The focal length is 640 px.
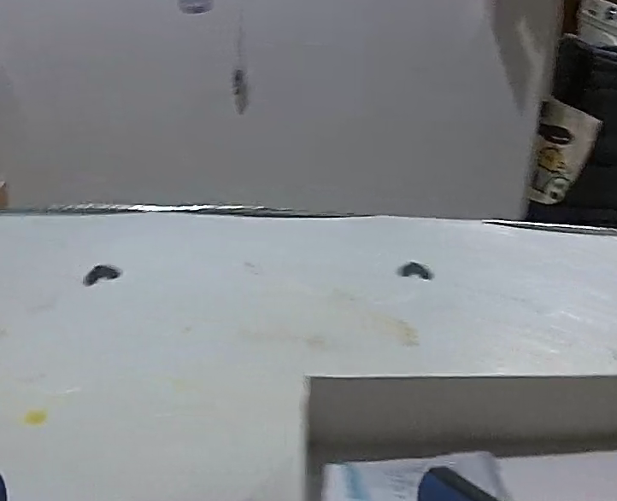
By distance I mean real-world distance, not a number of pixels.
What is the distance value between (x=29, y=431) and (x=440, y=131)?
1.028 m

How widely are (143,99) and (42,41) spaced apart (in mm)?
227

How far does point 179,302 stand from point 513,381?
0.252 m

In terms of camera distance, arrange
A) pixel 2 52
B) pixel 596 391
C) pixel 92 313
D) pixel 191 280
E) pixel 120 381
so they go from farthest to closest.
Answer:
pixel 2 52 > pixel 191 280 > pixel 92 313 > pixel 120 381 > pixel 596 391

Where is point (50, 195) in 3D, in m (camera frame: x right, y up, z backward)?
(-0.524, 0.120, -1.228)

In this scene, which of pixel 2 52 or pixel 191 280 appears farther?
pixel 2 52

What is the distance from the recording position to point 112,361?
1.336 feet

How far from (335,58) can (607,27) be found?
2178 millimetres

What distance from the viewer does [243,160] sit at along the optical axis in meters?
1.218

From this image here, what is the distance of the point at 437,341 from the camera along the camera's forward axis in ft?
1.482

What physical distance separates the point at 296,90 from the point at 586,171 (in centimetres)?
66.1

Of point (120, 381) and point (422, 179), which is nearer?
point (120, 381)

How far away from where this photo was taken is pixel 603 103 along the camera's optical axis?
123.5 centimetres

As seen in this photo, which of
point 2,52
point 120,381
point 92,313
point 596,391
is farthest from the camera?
point 2,52

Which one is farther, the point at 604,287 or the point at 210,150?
the point at 210,150

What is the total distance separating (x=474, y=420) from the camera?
35.1 centimetres

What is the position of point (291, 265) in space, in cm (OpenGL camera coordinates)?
(-1.4, -1.2, -52.9)

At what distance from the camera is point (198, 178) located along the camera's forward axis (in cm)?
123.2

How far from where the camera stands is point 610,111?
4.078 feet

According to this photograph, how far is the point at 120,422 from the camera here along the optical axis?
35.9 centimetres

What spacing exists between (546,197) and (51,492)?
125.6 cm

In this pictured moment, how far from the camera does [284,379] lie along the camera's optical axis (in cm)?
40.5

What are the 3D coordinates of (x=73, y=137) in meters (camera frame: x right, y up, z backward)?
(-0.455, 0.229, -1.177)
